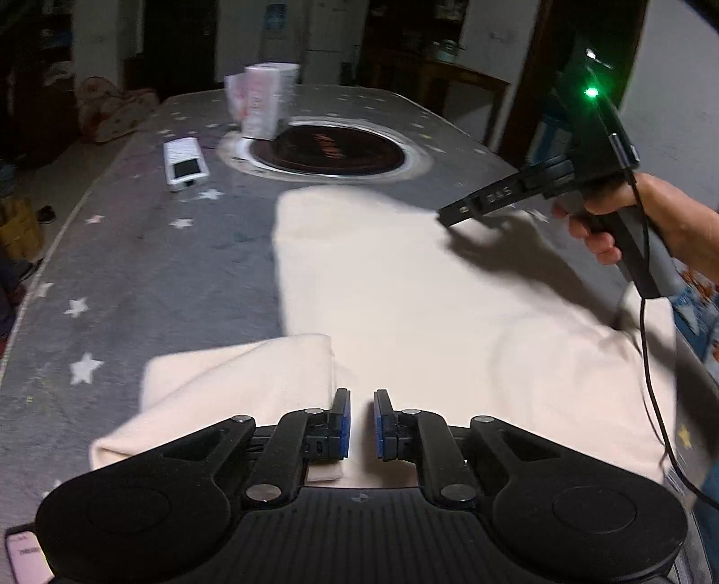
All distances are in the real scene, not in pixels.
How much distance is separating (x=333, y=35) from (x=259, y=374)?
4701 millimetres

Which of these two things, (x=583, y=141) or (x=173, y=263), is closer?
(x=583, y=141)

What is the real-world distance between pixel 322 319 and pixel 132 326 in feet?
0.438

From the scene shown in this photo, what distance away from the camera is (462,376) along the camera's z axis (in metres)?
0.195

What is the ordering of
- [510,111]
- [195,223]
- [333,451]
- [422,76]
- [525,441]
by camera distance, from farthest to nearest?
[510,111] → [422,76] → [195,223] → [333,451] → [525,441]

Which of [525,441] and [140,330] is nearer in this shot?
[525,441]

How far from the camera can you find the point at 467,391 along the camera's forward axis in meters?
0.188

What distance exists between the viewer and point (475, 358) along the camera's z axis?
0.678 ft

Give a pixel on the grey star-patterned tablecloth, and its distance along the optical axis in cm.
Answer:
(148, 279), 22.1 cm

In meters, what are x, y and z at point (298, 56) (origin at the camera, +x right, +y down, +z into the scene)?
(-0.844, -3.466, 3.414)

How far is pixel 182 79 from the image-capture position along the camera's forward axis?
302.8 centimetres

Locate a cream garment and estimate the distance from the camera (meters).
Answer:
(404, 287), 0.239 meters

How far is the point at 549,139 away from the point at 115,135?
406.1cm

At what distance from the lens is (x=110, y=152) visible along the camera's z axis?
6.378ft

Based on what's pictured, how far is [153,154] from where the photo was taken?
391mm

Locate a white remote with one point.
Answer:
(185, 162)

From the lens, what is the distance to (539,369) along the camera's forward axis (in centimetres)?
20.7

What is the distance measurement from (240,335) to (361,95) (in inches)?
33.32

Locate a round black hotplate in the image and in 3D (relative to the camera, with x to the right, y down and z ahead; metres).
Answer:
[327,150], at (-0.048, -0.240, 0.441)

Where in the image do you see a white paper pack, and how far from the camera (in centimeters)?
[263, 96], 39.8 centimeters

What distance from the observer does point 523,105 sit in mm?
1901

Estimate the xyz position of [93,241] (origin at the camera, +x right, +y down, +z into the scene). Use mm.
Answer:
(-263, -73, 243)
